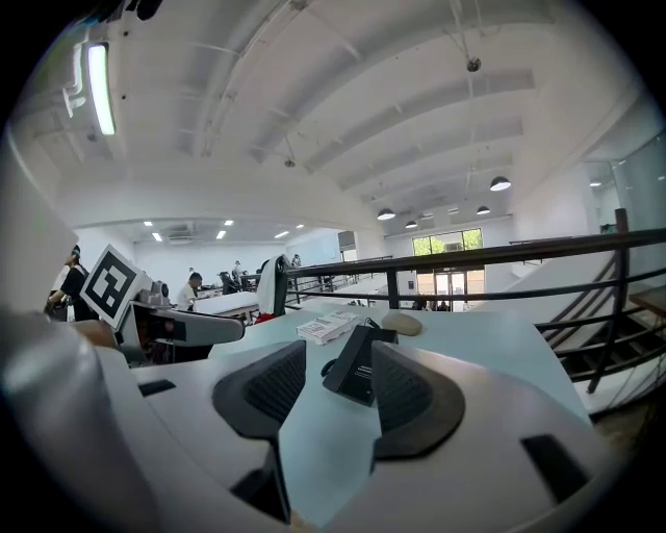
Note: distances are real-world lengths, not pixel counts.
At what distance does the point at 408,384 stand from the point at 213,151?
4.004 metres

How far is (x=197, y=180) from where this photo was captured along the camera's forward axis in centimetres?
237.9

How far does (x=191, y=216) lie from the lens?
2403 millimetres

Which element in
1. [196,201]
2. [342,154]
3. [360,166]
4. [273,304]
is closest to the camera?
[273,304]

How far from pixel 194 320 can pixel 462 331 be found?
0.687 metres

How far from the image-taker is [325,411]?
0.254m

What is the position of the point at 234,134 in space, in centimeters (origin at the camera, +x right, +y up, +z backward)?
(-183.1, 242.0, -210.7)

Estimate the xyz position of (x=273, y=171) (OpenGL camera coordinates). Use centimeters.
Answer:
(-154.0, 239.9, -348.7)

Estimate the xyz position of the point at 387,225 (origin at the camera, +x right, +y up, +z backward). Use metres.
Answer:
(2.361, 1.798, -6.634)

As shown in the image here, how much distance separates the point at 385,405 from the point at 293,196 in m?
4.440

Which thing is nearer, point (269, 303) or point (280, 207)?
point (269, 303)

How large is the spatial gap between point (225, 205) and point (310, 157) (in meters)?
2.360

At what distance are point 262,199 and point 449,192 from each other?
19.473ft

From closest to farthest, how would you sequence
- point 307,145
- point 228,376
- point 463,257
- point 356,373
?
point 228,376
point 356,373
point 463,257
point 307,145

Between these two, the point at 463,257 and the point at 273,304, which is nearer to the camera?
the point at 463,257

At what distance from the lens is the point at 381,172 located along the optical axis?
406.1cm

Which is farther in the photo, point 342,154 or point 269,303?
point 342,154

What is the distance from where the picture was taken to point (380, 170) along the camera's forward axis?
4042 mm

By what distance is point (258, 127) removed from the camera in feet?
7.106

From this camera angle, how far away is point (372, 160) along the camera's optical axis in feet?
12.470

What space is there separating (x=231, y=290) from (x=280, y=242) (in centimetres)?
311.3

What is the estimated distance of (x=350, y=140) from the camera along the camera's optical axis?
3086 millimetres

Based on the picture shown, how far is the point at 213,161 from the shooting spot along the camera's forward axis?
250.6cm
